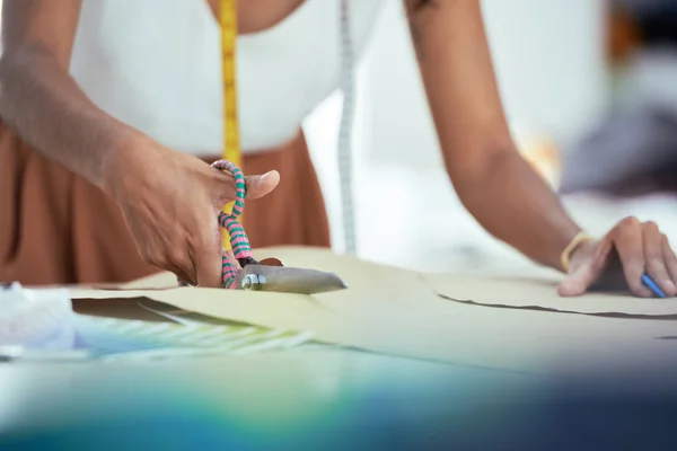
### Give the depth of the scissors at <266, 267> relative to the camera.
Approx. 45.8 inches

